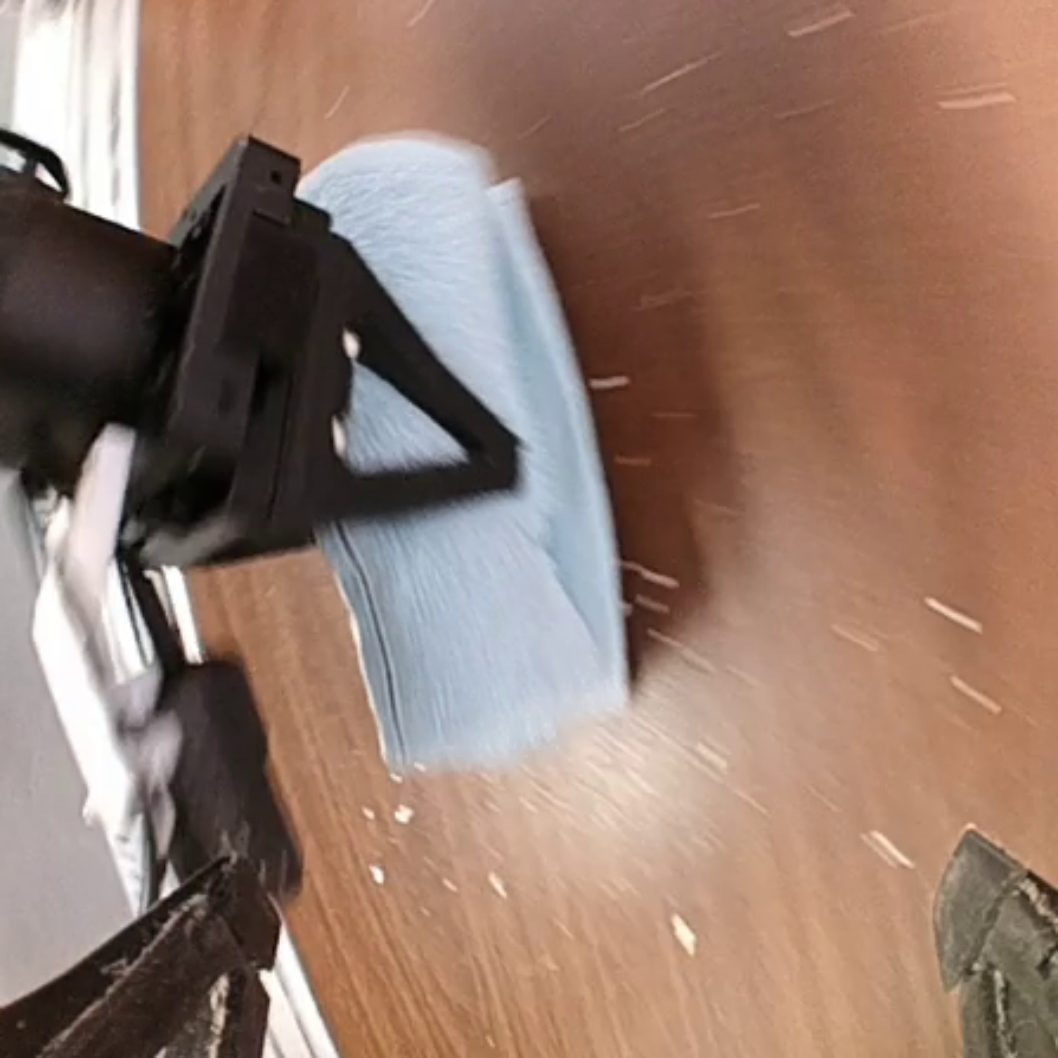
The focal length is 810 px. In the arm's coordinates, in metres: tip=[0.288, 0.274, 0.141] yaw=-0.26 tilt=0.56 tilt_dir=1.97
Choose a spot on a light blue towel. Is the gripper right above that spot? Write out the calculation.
Light blue towel: pixel (486, 597)
Spot straight below the gripper: (775, 691)
Offset right in the image ~ -0.062 m
Offset up in the image ~ 0.031 m
Image right, in the arm's axes = (cos(yaw), sin(yaw)) = (cos(-0.26), sin(-0.26)) = (0.966, -0.257)
Image up, in the arm's axes = (-sin(yaw), cos(yaw)) = (0.257, 0.966)
Move = offset right * image right + offset up * image up = -0.062 * (0.966, -0.257) + 0.031 * (0.257, 0.966) = (-0.052, 0.046) m
Target = tip + move = (0.288, 0.274) + (-0.052, 0.046) = (0.236, 0.320) m
Length of the move = sqrt((-0.052)**2 + 0.046**2) = 0.069 m
Lined up (within 0.02 m)? 0.069 >= 0.02, so no
